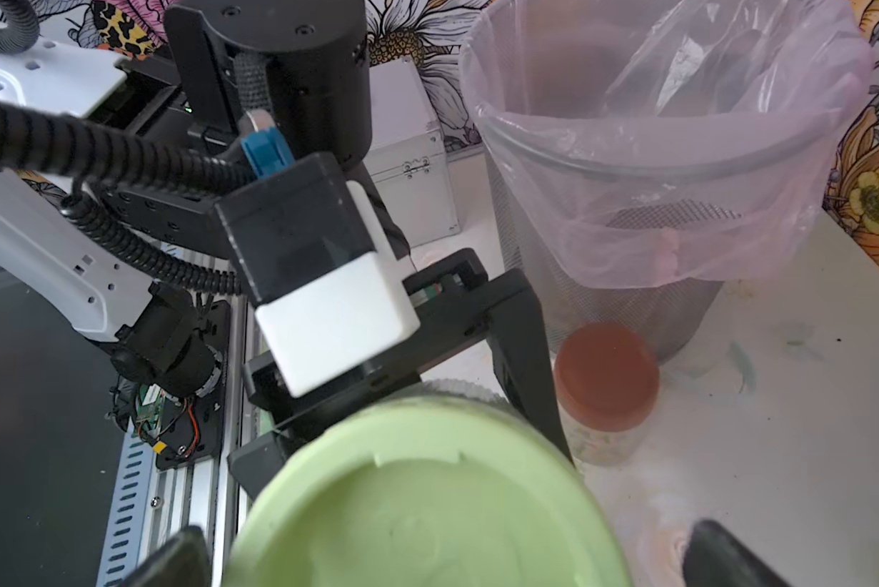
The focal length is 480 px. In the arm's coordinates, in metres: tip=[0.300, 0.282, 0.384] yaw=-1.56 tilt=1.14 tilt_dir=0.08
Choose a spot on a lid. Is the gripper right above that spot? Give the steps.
Lid: pixel (427, 564)
Going straight down, the gripper lands at: (452, 549)
Offset right in the image ≈ -0.006 m
Offset up in the image ≈ -0.002 m
Image right, in the arm's axes = (cos(yaw), sin(yaw)) = (cos(-1.56), sin(-1.56)) = (0.011, -1.000)
Image up, in the arm's axes = (-sin(yaw), cos(yaw)) = (1.000, 0.011)
Move = offset right × image right + offset up × image up = -0.006 × (0.011, -1.000) + (-0.002) × (1.000, 0.011) = (-0.002, 0.006) m
New position = tip + move = (0.300, 0.282) + (-0.002, 0.006) = (0.298, 0.288) m
Distance to move = √((-0.002)² + 0.006²) = 0.006 m
Lined up (within 0.02 m)? 0.006 < 0.02, so yes
